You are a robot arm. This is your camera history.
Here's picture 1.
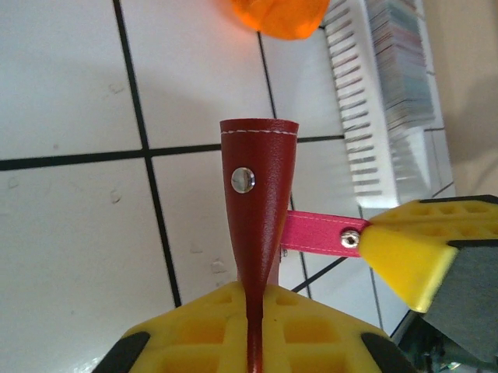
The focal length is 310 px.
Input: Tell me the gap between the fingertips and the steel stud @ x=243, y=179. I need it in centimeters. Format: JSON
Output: {"answer_cm": 4.0}
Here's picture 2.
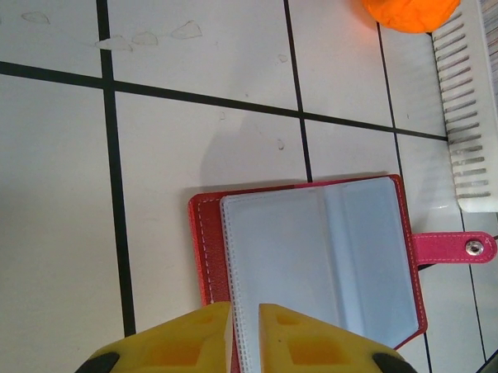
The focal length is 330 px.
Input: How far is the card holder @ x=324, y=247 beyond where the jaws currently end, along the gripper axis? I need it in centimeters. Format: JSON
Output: {"answer_cm": 6.8}
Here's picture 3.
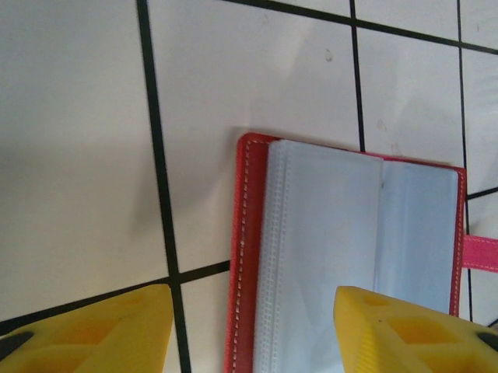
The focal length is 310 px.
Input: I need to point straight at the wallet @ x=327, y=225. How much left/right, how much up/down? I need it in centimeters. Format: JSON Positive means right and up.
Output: {"right_cm": 3.1, "up_cm": 0.3}
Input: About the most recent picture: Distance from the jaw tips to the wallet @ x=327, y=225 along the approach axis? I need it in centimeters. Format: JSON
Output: {"answer_cm": 3.7}
